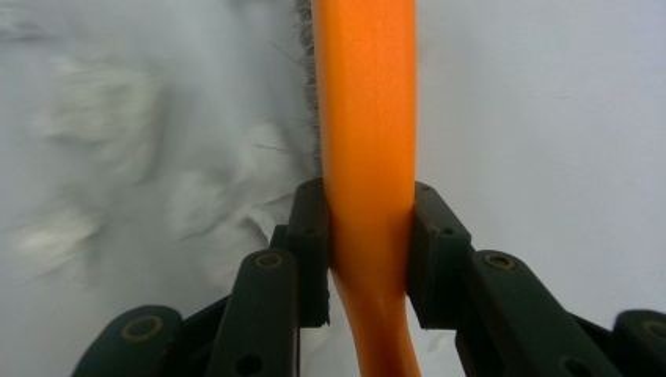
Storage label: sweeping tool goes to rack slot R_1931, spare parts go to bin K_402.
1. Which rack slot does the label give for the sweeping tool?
Rack slot R_1931
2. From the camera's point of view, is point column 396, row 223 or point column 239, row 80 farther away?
Point column 239, row 80 is deeper.
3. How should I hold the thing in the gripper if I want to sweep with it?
Grip it firmly by its smooth handle and keep your fingers clear of the bristles.
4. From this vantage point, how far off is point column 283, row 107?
Close to 6.1 inches.
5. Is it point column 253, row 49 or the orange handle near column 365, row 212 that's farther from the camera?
Point column 253, row 49, by depth.
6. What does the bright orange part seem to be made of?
It seems to be made of smooth, hard plastic.
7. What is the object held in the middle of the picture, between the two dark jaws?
An orange brush
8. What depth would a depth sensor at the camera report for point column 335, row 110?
Around 3.2 inches.
